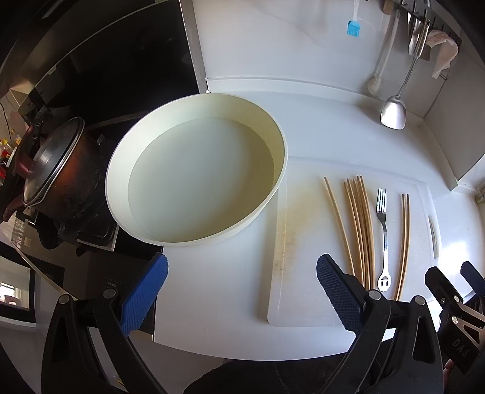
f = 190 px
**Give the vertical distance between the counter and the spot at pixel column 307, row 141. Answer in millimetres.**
0

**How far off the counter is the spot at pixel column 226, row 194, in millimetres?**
23

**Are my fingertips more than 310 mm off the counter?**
no

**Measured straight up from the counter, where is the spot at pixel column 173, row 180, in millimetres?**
24

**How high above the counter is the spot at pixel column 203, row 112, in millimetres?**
42

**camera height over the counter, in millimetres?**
267

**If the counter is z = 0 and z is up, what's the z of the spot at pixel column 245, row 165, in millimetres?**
22

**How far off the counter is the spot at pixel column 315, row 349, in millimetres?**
0

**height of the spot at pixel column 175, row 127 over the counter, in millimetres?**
28

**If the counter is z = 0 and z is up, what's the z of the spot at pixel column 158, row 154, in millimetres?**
26

